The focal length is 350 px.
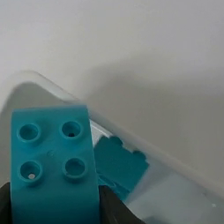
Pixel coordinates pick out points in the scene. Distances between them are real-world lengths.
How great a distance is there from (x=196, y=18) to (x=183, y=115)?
0.218ft

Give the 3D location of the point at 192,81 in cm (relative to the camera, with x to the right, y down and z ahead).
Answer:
(5.5, -2.0, 24.9)

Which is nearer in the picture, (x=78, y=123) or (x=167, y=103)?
(x=78, y=123)

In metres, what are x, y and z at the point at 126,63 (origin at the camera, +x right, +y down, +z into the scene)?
(0.010, -0.034, 0.256)

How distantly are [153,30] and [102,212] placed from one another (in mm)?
170

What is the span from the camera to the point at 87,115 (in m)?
0.14

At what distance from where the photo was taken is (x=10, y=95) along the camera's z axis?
17.2cm

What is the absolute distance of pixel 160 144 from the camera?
250 millimetres

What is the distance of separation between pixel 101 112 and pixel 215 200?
100 mm

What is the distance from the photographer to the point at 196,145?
0.808 feet

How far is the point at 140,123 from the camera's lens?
0.828 feet

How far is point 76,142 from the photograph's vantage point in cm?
13.3

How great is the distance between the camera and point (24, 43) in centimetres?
26.8

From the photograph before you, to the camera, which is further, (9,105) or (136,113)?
(136,113)

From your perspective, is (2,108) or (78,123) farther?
(2,108)

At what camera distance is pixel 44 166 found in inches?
5.02

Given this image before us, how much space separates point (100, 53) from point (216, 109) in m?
0.09
